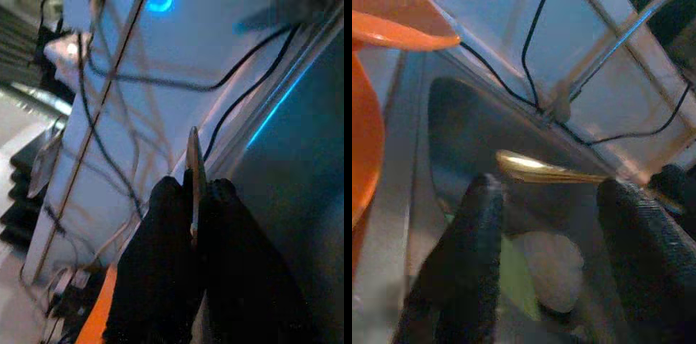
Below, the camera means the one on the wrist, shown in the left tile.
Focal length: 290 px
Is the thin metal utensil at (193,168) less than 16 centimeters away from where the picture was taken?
yes
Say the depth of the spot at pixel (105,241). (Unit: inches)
26 inches
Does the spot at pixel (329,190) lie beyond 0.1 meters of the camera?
yes
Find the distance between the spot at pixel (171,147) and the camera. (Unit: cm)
48 centimeters
